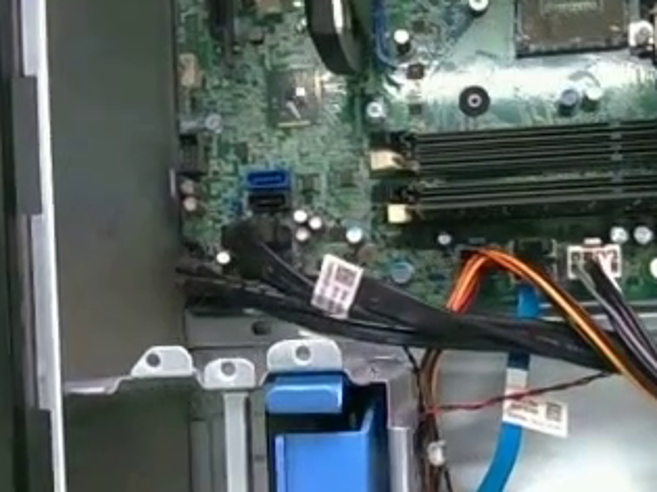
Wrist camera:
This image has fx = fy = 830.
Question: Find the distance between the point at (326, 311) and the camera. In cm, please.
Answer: Roughly 27.2cm.

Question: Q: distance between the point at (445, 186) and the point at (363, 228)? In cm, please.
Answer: About 3.6cm, straight-line.

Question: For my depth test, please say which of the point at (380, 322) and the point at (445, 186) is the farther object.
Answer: The point at (445, 186) is more distant.

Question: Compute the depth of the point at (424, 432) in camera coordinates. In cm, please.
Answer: Roughly 26.3cm.

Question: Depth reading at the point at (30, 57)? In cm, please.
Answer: 19.9cm, roughly.

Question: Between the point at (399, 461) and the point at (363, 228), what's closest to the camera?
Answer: The point at (399, 461) is closest.

